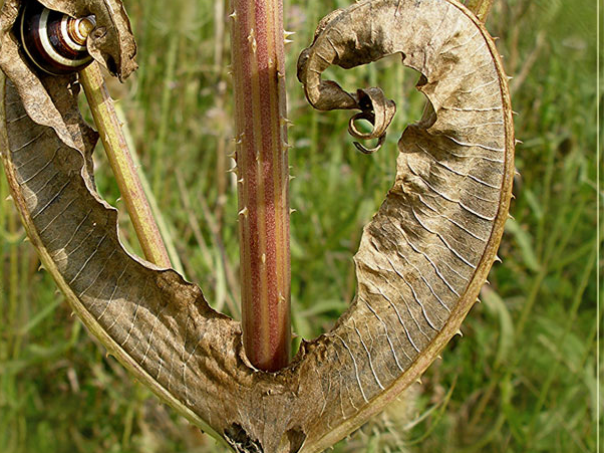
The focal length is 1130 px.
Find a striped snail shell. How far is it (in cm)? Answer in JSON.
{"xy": [54, 38], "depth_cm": 26.5}
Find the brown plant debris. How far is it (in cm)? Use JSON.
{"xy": [391, 252], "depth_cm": 27.8}
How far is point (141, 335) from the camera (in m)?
0.287
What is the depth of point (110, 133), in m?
0.280
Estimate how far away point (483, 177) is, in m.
0.268
